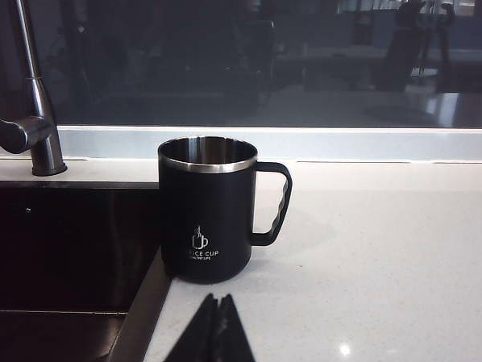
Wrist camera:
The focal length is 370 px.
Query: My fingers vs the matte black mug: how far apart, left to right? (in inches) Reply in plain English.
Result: Around 1.2 in left.
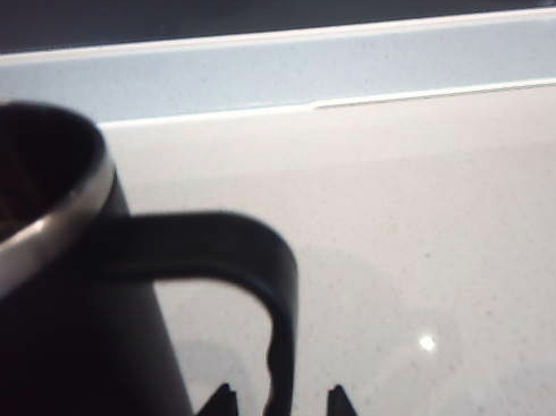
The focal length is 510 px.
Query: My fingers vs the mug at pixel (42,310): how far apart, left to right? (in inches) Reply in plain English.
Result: Around 1.3 in left.
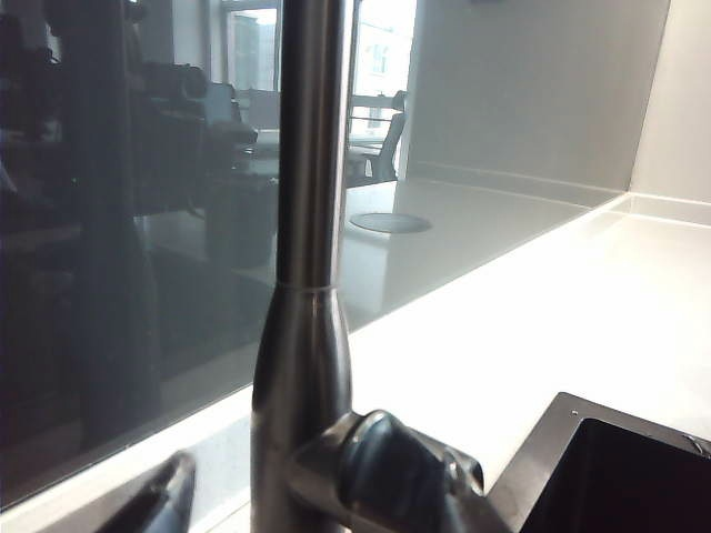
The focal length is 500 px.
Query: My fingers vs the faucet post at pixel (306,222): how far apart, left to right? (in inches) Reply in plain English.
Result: Around 0.5 in left.
